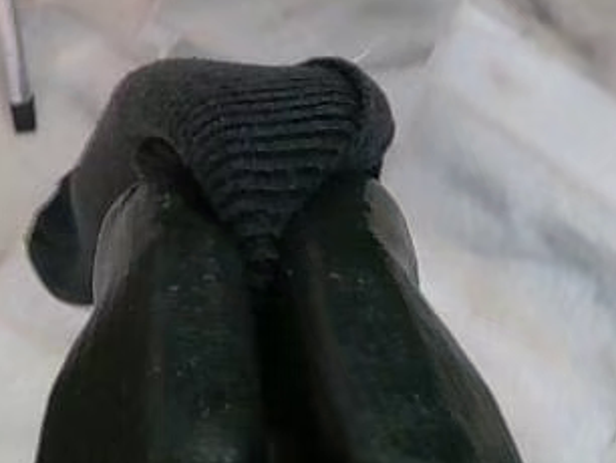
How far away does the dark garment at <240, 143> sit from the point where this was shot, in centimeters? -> 7.3 cm
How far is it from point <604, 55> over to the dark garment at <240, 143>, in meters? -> 0.975 m
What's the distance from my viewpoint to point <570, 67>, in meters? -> 0.953 m
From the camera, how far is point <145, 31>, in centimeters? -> 89.2 cm
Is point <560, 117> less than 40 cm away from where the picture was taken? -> no
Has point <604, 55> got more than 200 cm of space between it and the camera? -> no
